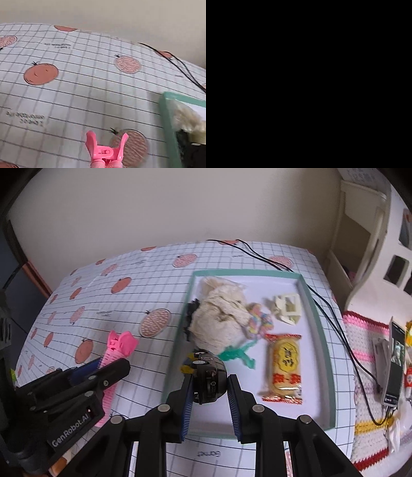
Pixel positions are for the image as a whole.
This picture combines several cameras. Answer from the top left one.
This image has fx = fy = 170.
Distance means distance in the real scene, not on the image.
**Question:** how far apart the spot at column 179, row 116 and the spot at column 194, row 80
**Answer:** They're about 21.2 cm apart.

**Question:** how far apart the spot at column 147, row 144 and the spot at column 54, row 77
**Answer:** They're about 21.2 cm apart.

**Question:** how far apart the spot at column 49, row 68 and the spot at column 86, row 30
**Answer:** They're about 20.3 cm apart.

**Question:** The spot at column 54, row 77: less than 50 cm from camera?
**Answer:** yes

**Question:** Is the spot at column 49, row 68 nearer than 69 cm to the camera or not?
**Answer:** yes

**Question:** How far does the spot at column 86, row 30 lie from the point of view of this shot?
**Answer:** Close to 49.4 cm.

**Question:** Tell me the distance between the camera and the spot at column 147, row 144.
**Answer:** Roughly 26.5 cm.

